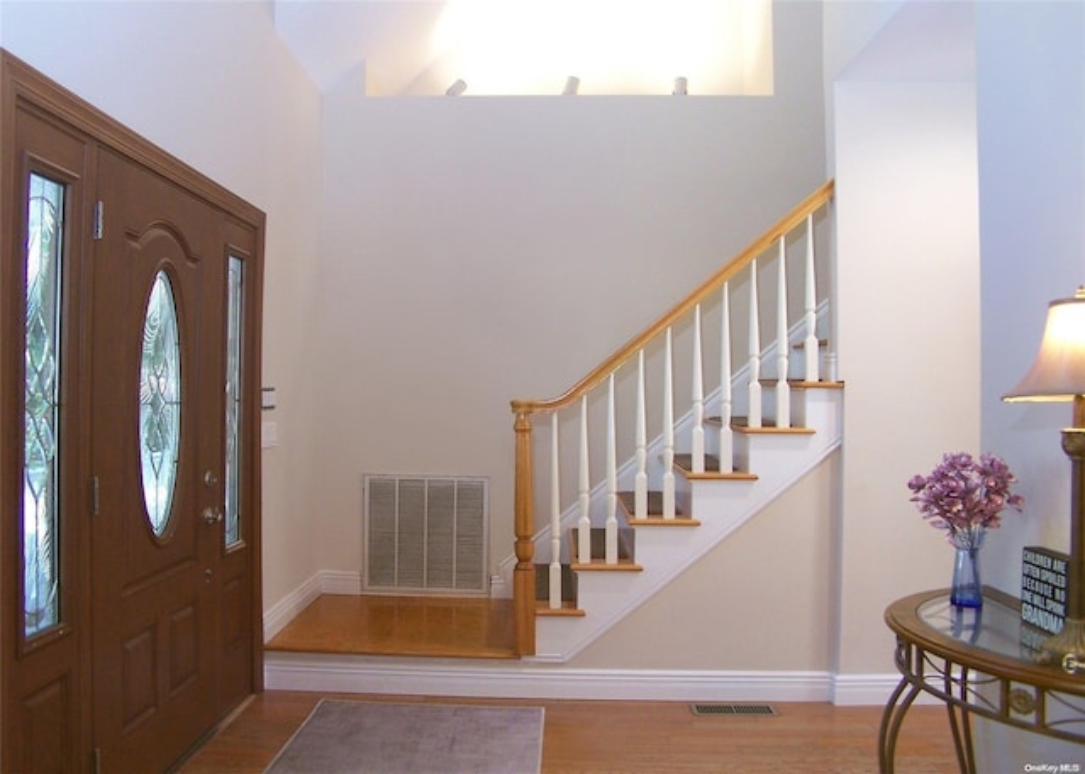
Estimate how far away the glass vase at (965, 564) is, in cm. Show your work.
Edge pixels: (968, 529), (965, 608)
Actual size ≈ 21.1 cm
Size in the image = √((968 − 965)² + (608 − 529)²) = 79 px
Focal length ≈ 750 px
Distance from the camera = focal length × actual size / size in the image = 750 × 21.1 / 79 = 200.3 cm
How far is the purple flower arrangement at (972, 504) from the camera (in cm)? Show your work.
Edge pixels: (926, 521), (1008, 465)
Actual size ≈ 26.0 cm
Size in the image = √((1008 − 926)² + (521 − 465)²) = 99 px
Distance from the camera = focal length × actual size / size in the image = 750 × 26.0 / 99 = 197.0 cm
